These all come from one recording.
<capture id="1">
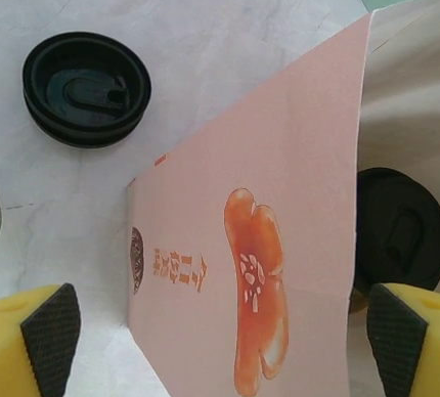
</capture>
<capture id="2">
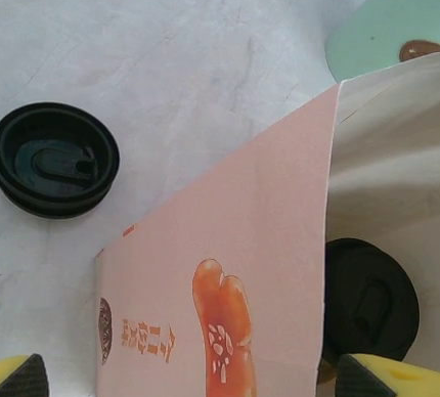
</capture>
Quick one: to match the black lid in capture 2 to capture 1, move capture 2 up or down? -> up
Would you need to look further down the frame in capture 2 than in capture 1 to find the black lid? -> yes
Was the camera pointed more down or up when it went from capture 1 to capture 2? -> up
